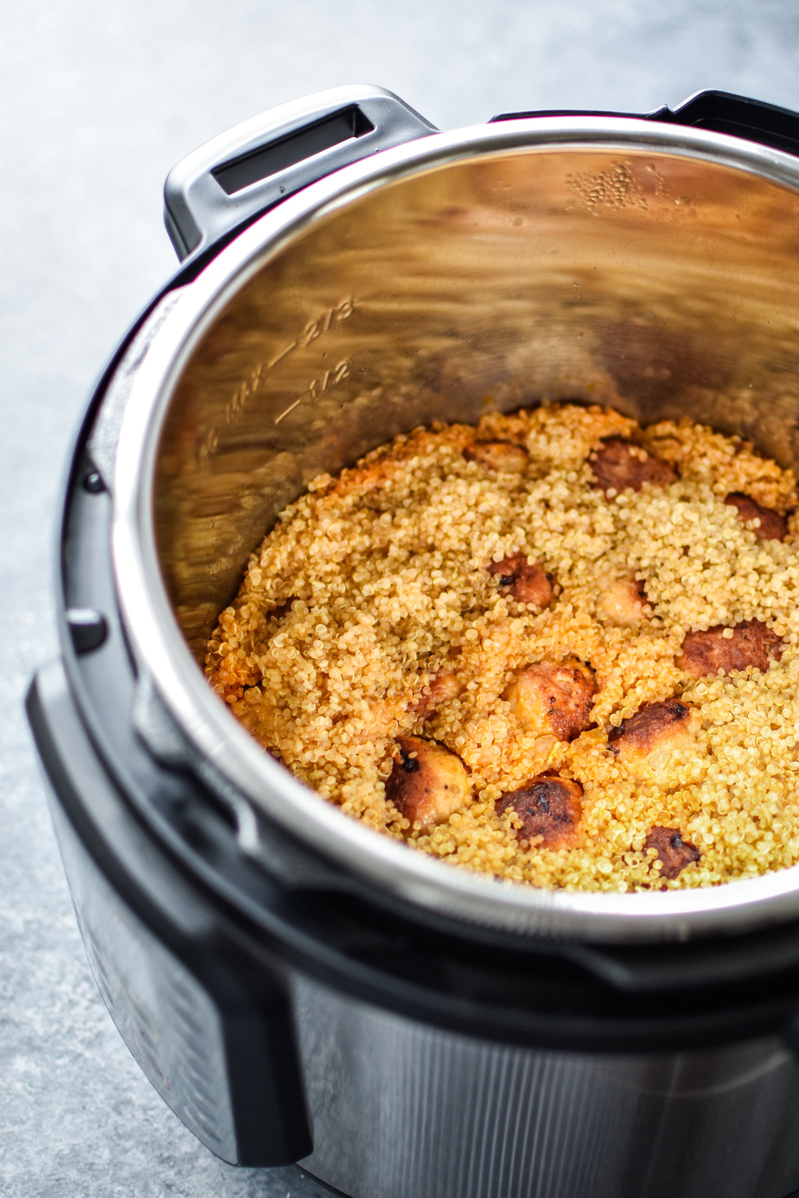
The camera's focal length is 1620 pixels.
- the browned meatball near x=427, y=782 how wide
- ~0.024 metres
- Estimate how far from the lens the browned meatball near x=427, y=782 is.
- ~0.436 metres
